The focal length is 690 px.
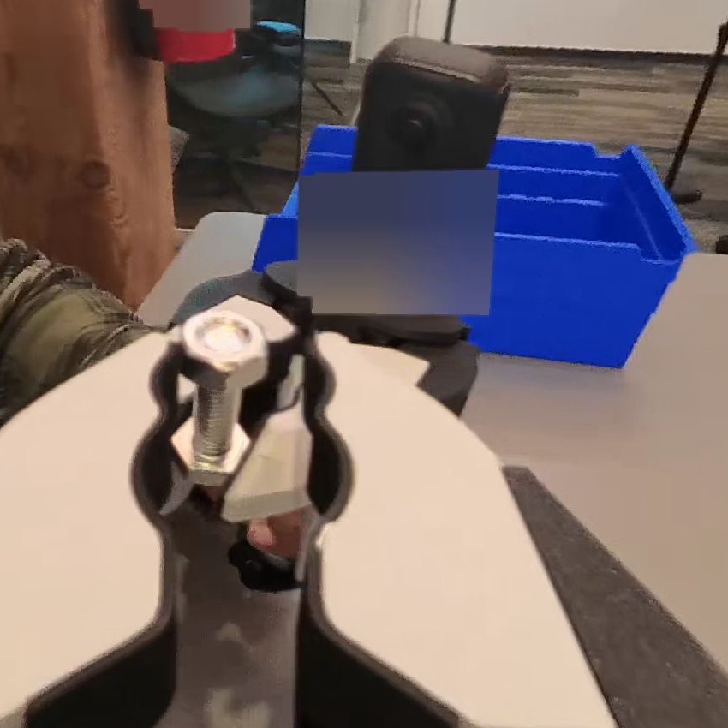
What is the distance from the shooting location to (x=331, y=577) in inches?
3.02

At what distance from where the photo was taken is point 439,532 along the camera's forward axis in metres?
0.085

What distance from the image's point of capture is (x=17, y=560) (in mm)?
71

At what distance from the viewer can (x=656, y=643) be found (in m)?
0.076

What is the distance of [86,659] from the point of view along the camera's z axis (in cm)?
6.2

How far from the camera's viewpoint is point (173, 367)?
0.378 feet

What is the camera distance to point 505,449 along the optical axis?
0.463 meters

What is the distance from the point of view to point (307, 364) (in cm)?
12.0

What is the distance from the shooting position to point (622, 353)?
54.3 centimetres
